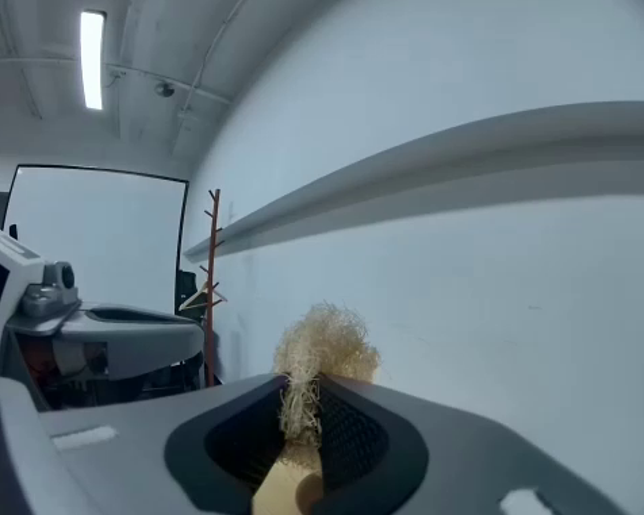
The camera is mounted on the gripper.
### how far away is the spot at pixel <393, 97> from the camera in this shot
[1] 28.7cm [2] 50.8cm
2

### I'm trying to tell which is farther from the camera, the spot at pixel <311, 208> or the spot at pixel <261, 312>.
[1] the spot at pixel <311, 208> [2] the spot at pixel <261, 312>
2

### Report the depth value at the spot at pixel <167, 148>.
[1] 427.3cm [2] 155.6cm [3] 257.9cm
3

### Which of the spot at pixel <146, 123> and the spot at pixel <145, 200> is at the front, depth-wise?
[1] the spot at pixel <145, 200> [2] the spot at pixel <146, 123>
1

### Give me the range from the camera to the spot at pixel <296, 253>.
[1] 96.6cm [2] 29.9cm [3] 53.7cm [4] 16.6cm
1

